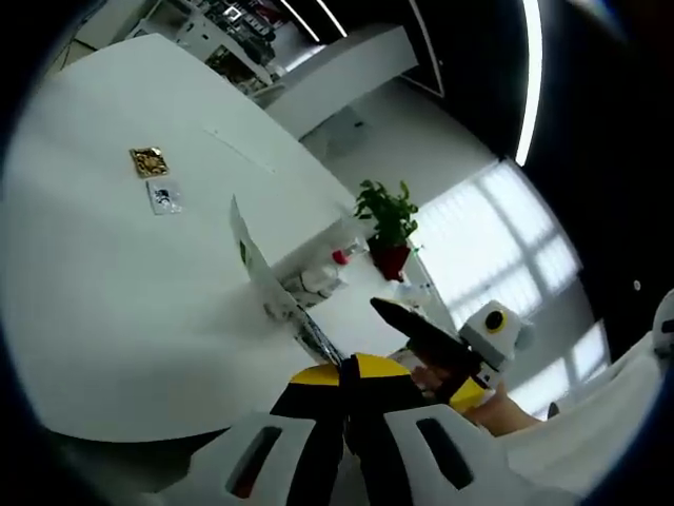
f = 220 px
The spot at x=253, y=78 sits 6.9 feet from the camera.
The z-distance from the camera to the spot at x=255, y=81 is 6.9 feet.
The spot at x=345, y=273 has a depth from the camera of 2.3 feet.
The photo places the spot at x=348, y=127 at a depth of 10.7 feet.
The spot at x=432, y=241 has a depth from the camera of 7.9 feet.
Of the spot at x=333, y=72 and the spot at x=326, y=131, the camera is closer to the spot at x=333, y=72.
